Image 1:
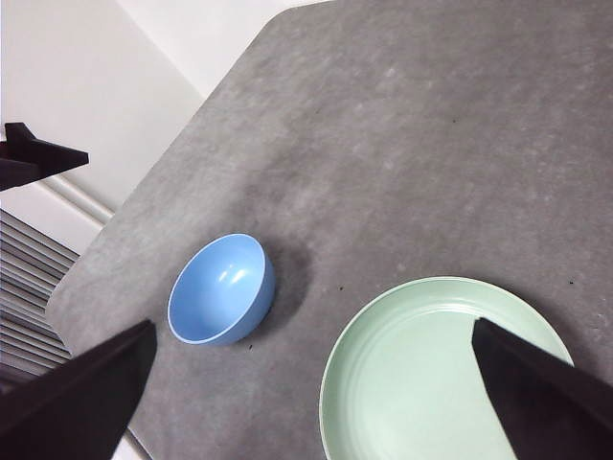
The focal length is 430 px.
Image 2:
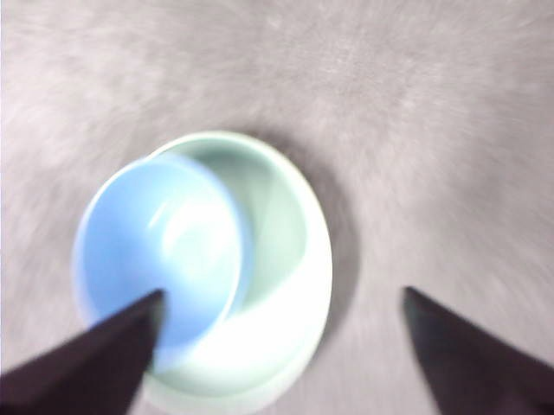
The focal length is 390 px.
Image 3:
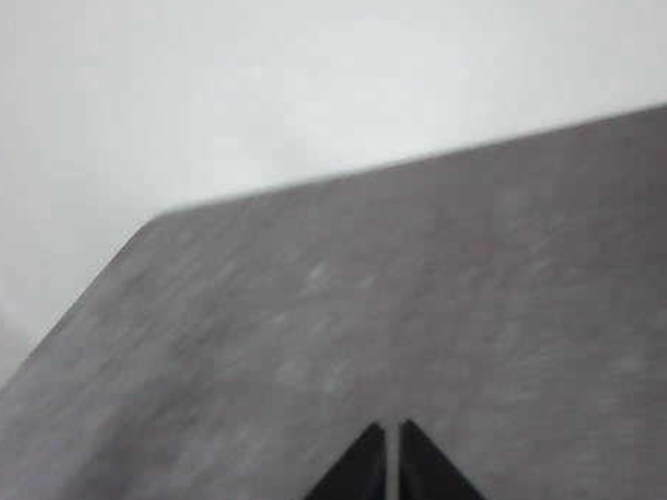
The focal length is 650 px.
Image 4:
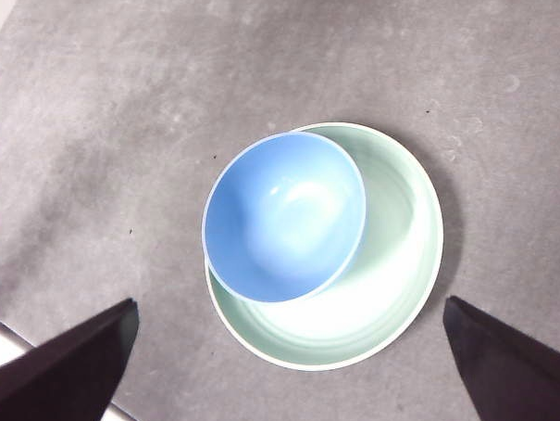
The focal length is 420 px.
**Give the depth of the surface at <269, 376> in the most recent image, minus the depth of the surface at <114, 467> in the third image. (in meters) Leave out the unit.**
-0.30

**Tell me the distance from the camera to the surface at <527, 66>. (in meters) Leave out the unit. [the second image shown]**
0.23

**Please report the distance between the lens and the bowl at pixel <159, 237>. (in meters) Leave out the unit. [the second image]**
0.30

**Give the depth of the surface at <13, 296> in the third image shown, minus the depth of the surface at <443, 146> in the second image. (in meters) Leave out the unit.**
1.21

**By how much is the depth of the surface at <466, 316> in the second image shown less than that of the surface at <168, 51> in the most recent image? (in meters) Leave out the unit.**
0.29

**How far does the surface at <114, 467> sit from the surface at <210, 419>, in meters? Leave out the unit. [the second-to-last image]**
0.11

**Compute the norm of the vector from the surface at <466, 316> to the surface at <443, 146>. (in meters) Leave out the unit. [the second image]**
0.10

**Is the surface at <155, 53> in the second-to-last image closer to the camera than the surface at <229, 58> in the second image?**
no

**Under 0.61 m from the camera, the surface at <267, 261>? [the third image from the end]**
yes

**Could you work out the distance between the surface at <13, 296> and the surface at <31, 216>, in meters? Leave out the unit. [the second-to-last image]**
0.32

